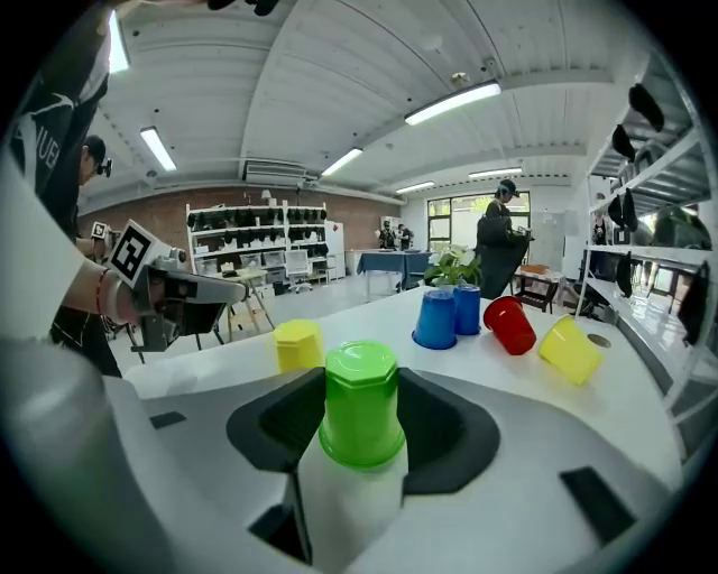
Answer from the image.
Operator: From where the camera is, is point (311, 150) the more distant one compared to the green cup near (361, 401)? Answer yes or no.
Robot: yes
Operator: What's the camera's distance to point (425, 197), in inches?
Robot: 201.1 inches
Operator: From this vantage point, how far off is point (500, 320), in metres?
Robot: 0.220 metres
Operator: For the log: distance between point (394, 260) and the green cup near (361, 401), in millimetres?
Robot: 2024 millimetres
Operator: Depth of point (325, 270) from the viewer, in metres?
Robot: 4.212 metres
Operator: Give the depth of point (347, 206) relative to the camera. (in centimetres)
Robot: 478.3 centimetres
